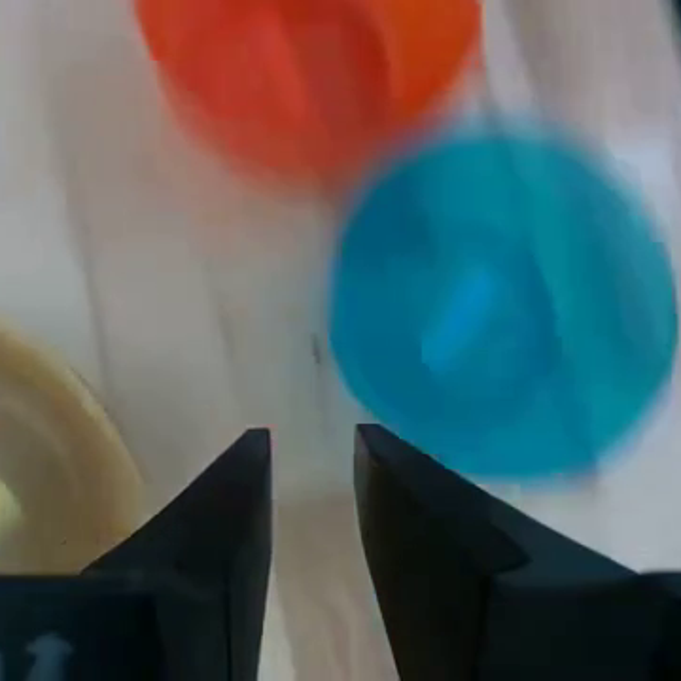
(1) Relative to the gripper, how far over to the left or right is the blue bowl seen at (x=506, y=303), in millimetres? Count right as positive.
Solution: 91
